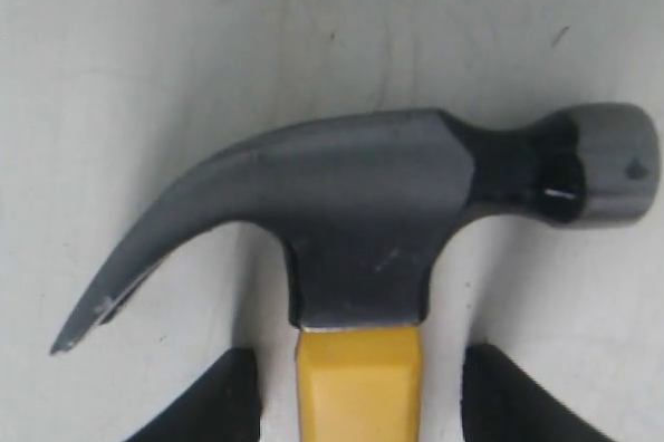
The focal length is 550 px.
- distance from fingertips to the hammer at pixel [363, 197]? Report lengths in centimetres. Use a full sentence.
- The distance separating the hammer at pixel [363, 197] from the fingertips is 5.1 centimetres.
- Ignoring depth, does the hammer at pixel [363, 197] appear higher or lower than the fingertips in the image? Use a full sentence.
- In the image, the hammer at pixel [363, 197] appears higher than the fingertips.
